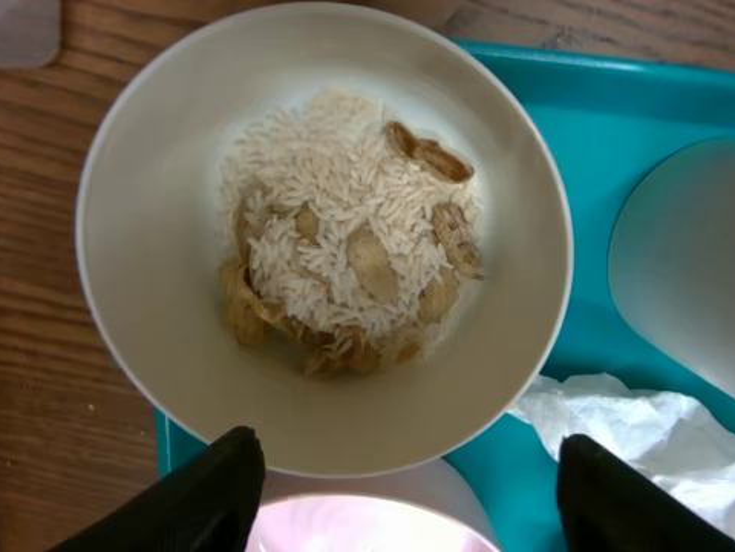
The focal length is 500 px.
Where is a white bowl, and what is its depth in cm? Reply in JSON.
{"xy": [365, 427], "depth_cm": 15.1}
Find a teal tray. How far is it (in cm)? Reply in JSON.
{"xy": [619, 109], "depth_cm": 15.2}
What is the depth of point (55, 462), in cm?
19.6
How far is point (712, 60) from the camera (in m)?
0.151
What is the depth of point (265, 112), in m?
0.145
